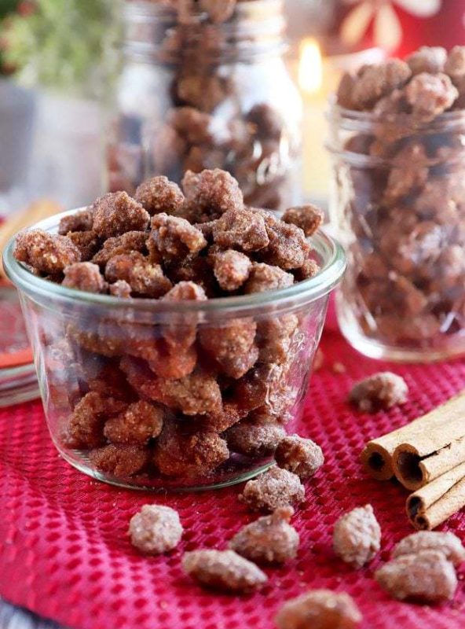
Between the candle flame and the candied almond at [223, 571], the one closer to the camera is the candied almond.
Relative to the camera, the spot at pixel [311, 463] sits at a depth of 46.7 cm.
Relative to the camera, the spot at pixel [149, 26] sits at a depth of 60.7 cm.
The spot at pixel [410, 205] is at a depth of 55.7 cm.
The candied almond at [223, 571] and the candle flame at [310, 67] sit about 37.0 cm from each other.
